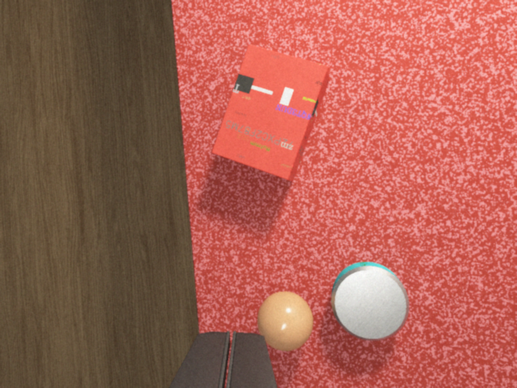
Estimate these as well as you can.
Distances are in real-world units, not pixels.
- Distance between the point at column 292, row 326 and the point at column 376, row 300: 4 inches
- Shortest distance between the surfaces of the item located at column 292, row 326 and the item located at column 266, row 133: 5 inches
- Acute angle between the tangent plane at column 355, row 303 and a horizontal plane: 0°
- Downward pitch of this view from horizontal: 77°
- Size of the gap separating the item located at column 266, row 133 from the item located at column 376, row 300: 5 inches
